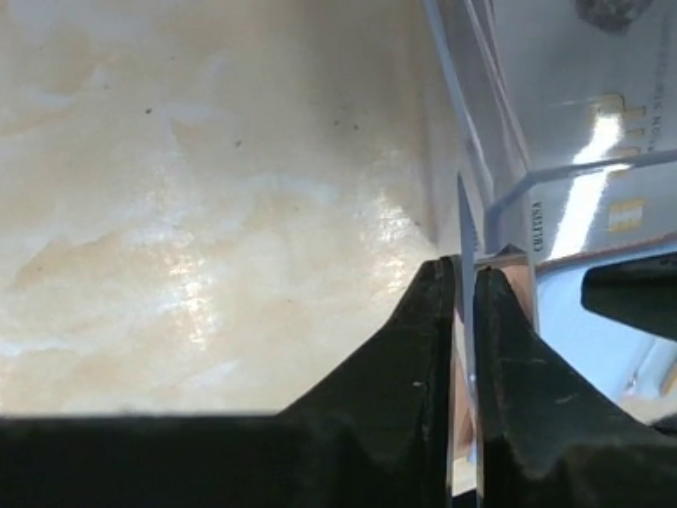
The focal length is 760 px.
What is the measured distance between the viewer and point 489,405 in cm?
8.1

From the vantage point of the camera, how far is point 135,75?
12.9 cm

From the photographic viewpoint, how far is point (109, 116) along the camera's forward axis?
0.133 m

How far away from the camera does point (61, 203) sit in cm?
14.4

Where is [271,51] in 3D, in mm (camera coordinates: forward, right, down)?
(132, -11, -35)

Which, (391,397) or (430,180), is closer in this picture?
(391,397)

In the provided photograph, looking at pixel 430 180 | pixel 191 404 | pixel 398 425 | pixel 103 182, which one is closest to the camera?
pixel 398 425

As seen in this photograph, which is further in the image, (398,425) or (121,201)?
(121,201)

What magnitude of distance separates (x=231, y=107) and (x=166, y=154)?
1.5cm

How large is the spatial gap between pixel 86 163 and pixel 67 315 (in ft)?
0.134

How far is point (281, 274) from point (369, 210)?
25mm

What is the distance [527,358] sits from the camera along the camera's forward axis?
0.095 meters

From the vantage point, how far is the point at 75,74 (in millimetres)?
126

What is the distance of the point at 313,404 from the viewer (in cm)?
8.5

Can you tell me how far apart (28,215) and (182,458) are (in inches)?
4.77

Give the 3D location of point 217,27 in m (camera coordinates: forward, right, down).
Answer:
(0.126, -0.020, -0.037)

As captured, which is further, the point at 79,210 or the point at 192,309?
the point at 192,309

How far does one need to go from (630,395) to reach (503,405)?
206 mm

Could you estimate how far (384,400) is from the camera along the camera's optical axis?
8.3 cm

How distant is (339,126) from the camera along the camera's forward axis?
0.148 metres

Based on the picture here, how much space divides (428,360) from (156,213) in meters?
0.076

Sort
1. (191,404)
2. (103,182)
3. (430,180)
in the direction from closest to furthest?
1. (103,182)
2. (430,180)
3. (191,404)

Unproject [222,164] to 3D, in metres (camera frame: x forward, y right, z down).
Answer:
(0.148, -0.021, -0.017)
